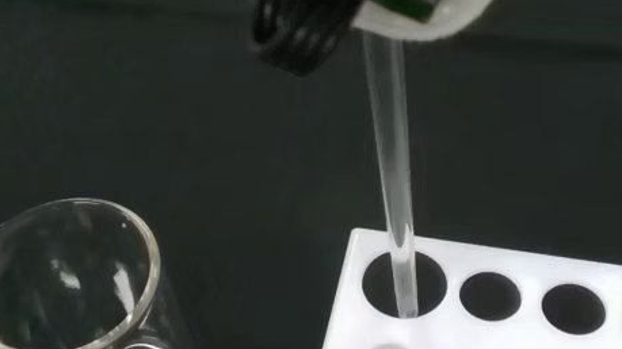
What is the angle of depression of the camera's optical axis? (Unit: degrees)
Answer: 50°
